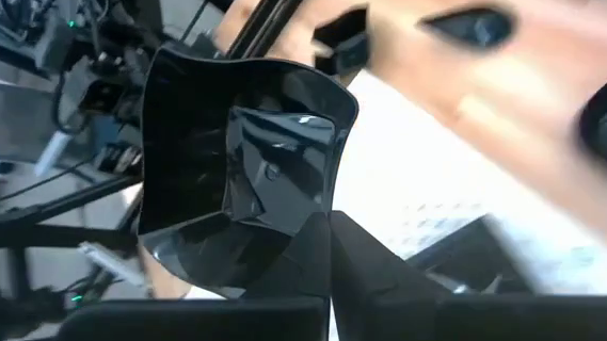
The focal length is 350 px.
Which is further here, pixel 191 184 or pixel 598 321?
pixel 191 184

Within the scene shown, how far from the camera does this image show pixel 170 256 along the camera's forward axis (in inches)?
5.33

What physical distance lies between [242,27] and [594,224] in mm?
588

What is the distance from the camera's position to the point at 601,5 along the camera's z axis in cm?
31.3

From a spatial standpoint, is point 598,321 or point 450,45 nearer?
point 598,321

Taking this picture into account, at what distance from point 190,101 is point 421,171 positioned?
16.5cm

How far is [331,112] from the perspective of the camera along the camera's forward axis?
0.423 ft

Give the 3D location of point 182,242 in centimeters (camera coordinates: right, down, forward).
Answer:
(-4.9, 2.9, 13.9)

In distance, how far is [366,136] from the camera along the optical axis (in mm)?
274

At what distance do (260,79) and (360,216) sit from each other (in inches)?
6.23

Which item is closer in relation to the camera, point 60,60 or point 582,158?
point 582,158

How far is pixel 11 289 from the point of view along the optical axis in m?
0.691

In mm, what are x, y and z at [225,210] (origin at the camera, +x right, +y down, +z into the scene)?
(-34, 17, 150)

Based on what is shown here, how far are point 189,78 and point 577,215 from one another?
1.066ft

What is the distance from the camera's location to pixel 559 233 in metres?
0.298

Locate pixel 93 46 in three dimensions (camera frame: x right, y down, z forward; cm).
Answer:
(-24.9, -14.7, 39.8)

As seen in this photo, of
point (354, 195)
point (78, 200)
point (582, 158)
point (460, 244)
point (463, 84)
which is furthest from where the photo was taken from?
point (78, 200)

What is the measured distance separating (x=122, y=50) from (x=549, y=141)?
19.23 inches

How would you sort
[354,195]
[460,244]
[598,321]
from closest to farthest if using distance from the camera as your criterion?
[598,321] < [460,244] < [354,195]

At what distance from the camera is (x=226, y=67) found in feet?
0.454

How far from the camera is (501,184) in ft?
0.688

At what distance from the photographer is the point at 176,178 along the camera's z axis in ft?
0.481

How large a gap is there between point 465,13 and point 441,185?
245mm
